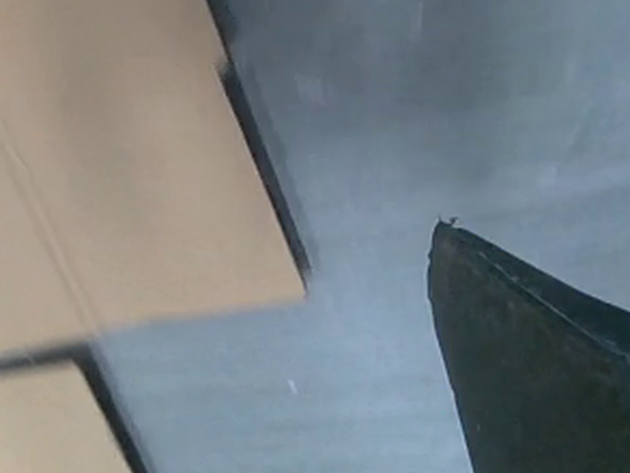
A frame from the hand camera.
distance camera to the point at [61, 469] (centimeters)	25.0
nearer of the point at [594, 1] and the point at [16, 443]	point at [594, 1]
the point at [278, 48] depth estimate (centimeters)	18.5
